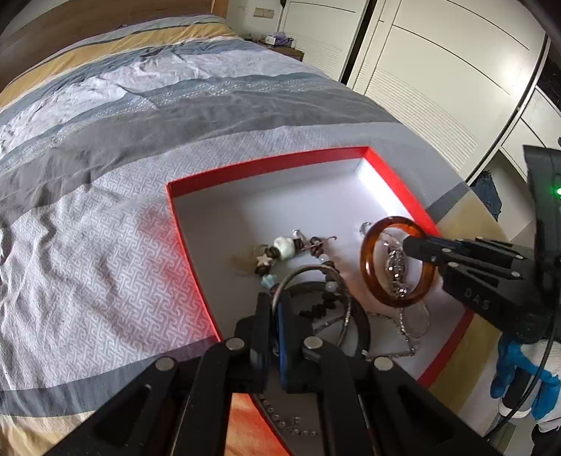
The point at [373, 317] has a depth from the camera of 157 mm.
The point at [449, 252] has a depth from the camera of 136 mm.
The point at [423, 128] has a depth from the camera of 890 mm.
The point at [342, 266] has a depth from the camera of 176 mm.
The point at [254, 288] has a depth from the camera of 149 mm.
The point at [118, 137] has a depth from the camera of 214 mm.
